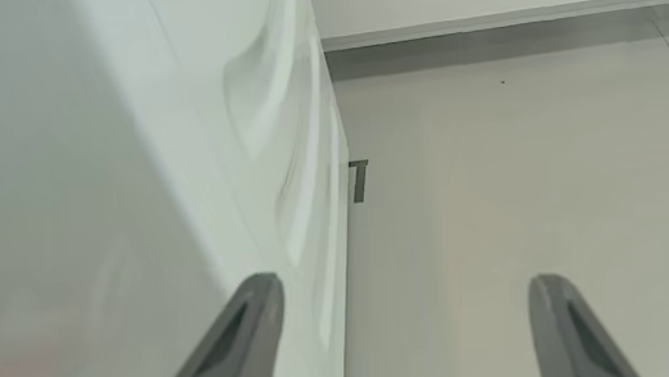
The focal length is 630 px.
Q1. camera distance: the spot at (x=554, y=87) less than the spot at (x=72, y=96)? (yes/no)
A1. no

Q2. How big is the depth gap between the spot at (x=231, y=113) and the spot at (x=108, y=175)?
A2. Subtracting the depth of the spot at (x=108, y=175) from that of the spot at (x=231, y=113) gives 0.101 metres.

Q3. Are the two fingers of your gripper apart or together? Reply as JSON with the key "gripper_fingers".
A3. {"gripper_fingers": "apart"}

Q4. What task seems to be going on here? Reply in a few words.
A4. Unclear; no object is being handled

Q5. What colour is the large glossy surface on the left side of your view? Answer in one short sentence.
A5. The glossy surface is white.

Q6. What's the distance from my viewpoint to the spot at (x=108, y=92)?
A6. Measured from the camera, the spot at (x=108, y=92) is 0.239 metres away.

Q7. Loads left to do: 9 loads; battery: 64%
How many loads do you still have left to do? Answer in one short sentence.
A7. There are 9 loads left to do.

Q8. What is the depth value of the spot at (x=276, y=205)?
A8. The spot at (x=276, y=205) sits 0.411 metres from the camera.

